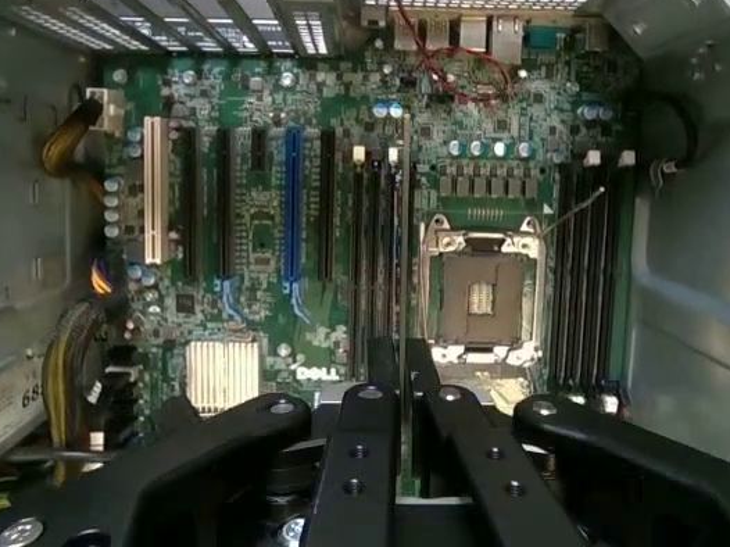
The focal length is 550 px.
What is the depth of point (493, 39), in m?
0.294
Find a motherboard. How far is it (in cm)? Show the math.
Position in the image: (304, 210)
Edge pixels: (106, 239), (562, 208)
Apparent size = √((562 - 106)² + (239 - 208)²) = 457 px
Physical size ≈ 27.8 cm
Distance = focal length × physical size / apparent size = 550 × 27.8 / 457 = 33.5 cm
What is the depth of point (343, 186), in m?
0.330
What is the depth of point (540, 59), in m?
0.324
